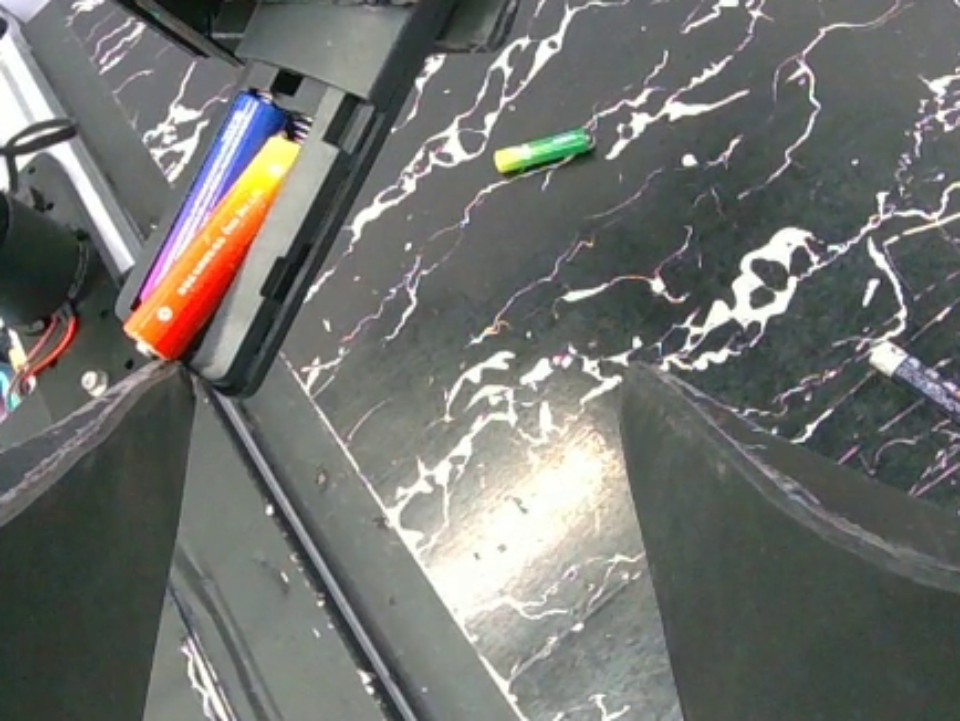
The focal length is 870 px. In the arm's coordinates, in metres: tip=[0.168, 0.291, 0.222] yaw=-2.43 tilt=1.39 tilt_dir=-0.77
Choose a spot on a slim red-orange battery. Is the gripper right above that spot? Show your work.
Slim red-orange battery: pixel (169, 324)
Spot straight below the gripper: (661, 574)
Gap right in the picture: about -0.031 m
Gap up in the picture: about 0.008 m
Picture right, in the arm's axes = (cos(yaw), sin(yaw)) = (cos(-2.43), sin(-2.43)) = (-0.757, -0.653)
Picture up, in the arm's axes = (-sin(yaw), cos(yaw)) = (0.653, -0.757)
Move = gap right * picture right + gap up * picture up = -0.031 * (-0.757, -0.653) + 0.008 * (0.653, -0.757) = (0.029, 0.014) m
Target = tip + move = (0.168, 0.291) + (0.029, 0.014) = (0.197, 0.305) m
Length of the move = sqrt(0.029^2 + 0.014^2) = 0.032 m
Lined up (within 0.02 m)? 0.032 >= 0.02, so no
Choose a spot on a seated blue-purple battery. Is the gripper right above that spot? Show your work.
Seated blue-purple battery: pixel (253, 120)
Spot straight below the gripper: (661, 574)
Gap right in the picture: about -0.017 m
Gap up in the picture: about 0.045 m
Picture right, in the arm's axes = (cos(yaw), sin(yaw)) = (cos(-2.43), sin(-2.43)) = (-0.757, -0.653)
Picture up, in the arm's axes = (-sin(yaw), cos(yaw)) = (0.653, -0.757)
Move = gap right * picture right + gap up * picture up = -0.017 * (-0.757, -0.653) + 0.045 * (0.653, -0.757) = (0.042, -0.023) m
Target = tip + move = (0.168, 0.291) + (0.042, -0.023) = (0.210, 0.268) m
Length of the move = sqrt(0.042^2 + (-0.023)^2) = 0.048 m
Lined up (within 0.02 m)? 0.048 >= 0.02, so no
